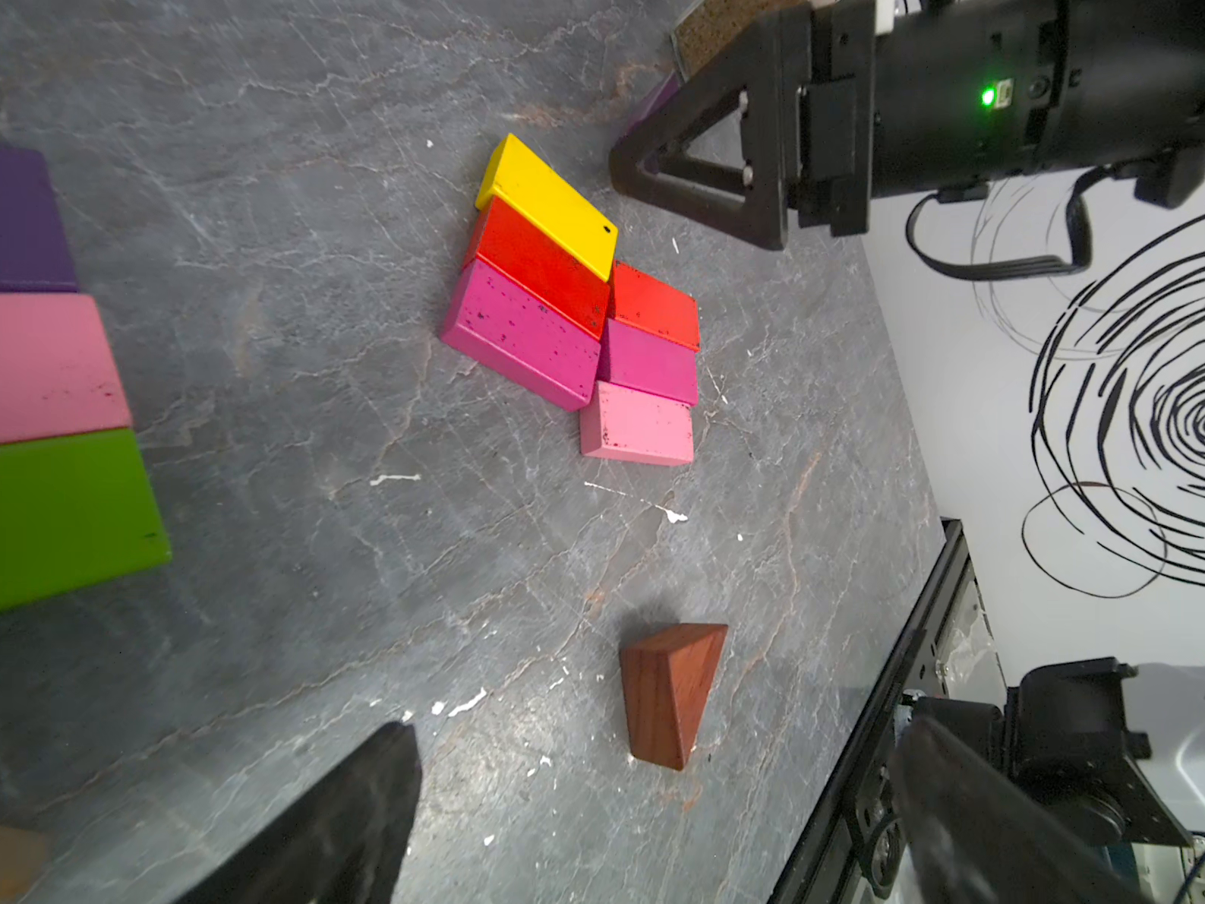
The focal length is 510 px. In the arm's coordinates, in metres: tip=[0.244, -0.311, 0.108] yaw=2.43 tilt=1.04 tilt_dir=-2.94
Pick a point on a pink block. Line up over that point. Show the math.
Pink block: pixel (637, 425)
Going straight down, the gripper lands at: (425, 690)
Gap right in the image ≈ 0.077 m
Gap up in the image ≈ 0.098 m
Image right, in the arm's axes = (cos(yaw), sin(yaw)) = (cos(2.43), sin(2.43)) = (-0.757, 0.653)
Image up, in the arm's axes = (-sin(yaw), cos(yaw)) = (-0.653, -0.757)
Move = gap right × image right + gap up × image up = 0.077 × (-0.757, 0.653) + 0.098 × (-0.653, -0.757) = (-0.122, -0.024) m
Target = tip + move = (0.244, -0.311) + (-0.122, -0.024) = (0.122, -0.335) m
Length of the move = √((-0.122)² + (-0.024)²) = 0.124 m
Lined up already (within 0.02 m)? 0.124 ≥ 0.02, so no
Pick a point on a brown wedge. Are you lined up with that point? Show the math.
Brown wedge: pixel (670, 691)
Going straight down, the gripper lands at: (425, 690)
Gap right in the image ≈ 0.084 m
Gap up in the image ≈ -0.005 m
Image right, in the arm's axes = (cos(yaw), sin(yaw)) = (cos(2.43), sin(2.43)) = (-0.757, 0.653)
Image up, in the arm's axes = (-sin(yaw), cos(yaw)) = (-0.653, -0.757)
Move = gap right × image right + gap up × image up = 0.084 × (-0.757, 0.653) + (-0.005) × (-0.653, -0.757) = (-0.060, 0.059) m
Target = tip + move = (0.244, -0.311) + (-0.060, 0.059) = (0.184, -0.252) m
Length of the move = √((-0.060)² + 0.059²) = 0.084 m
Lined up (within 0.02 m)? 0.084 ≥ 0.02, so no
